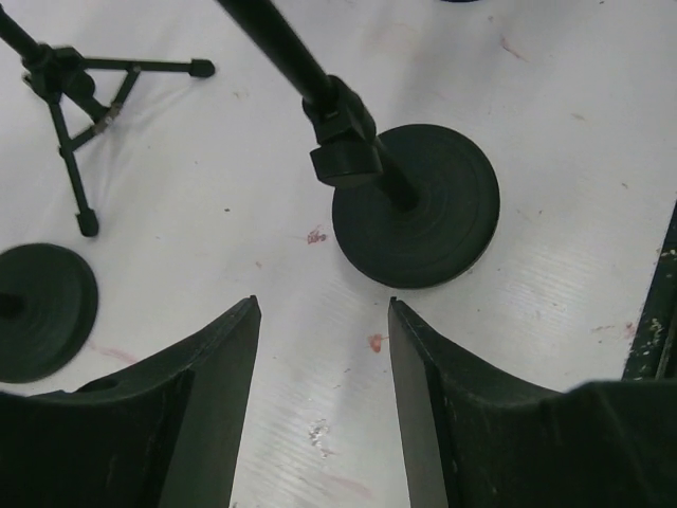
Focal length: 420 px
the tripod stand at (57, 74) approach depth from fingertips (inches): 8.2
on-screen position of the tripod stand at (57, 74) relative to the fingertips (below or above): above
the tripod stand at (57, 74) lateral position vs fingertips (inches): left by 7.7
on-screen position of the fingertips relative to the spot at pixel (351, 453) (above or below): above
